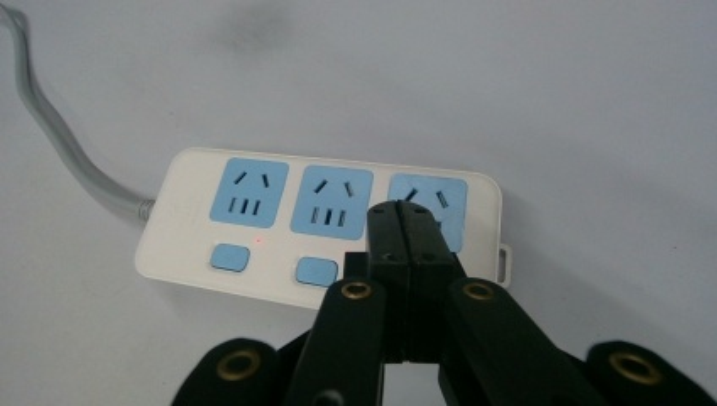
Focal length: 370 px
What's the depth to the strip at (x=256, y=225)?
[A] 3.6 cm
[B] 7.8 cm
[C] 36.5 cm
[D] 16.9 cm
D
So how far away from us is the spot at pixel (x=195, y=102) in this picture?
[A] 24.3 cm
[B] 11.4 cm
A
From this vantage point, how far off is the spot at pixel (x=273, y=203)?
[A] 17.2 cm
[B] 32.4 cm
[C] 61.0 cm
A
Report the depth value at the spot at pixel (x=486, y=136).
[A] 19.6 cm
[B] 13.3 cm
A
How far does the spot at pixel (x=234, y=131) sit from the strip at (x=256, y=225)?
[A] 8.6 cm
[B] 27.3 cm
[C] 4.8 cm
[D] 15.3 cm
A
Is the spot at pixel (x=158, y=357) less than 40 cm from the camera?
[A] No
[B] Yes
B
